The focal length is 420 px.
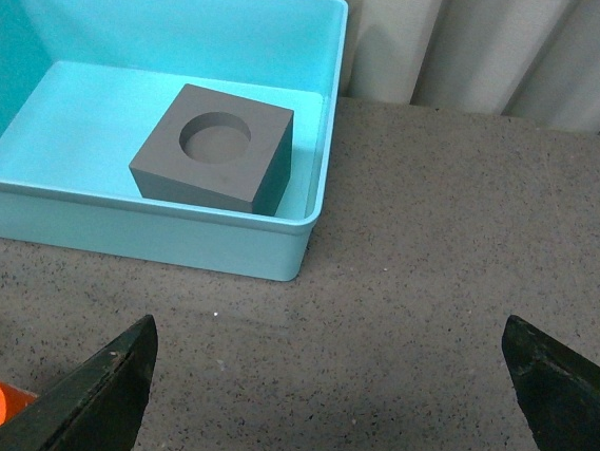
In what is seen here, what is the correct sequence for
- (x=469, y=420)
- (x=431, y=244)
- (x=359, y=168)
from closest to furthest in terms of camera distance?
(x=469, y=420), (x=431, y=244), (x=359, y=168)

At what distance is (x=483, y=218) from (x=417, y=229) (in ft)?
0.205

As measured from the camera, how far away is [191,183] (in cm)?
27.4

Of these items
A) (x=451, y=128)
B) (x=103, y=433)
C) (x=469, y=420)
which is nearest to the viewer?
(x=103, y=433)

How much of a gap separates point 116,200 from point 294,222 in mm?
105

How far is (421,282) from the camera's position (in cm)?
33.3

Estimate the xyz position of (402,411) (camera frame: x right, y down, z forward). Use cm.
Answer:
(6.9, 12.5, 28.1)

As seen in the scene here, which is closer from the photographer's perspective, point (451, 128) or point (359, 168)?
point (359, 168)

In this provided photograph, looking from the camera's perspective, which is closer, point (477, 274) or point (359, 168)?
point (477, 274)

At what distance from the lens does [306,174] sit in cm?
38.6

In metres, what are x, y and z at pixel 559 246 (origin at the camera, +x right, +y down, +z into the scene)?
(0.220, 0.018, 0.360)

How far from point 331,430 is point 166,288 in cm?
15.6

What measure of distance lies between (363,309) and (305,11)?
264mm

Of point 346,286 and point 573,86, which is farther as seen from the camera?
point 573,86

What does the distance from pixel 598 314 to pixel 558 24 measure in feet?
0.820

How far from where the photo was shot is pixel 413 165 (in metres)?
0.400

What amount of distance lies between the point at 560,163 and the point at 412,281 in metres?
0.210

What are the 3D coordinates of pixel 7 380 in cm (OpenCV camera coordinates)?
(-19.8, 10.5, 27.4)

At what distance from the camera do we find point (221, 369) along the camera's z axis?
288 mm

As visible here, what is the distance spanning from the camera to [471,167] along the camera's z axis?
403 mm

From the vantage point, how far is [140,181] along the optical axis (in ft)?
0.946

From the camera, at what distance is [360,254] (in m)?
0.344

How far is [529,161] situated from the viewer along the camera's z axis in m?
0.411
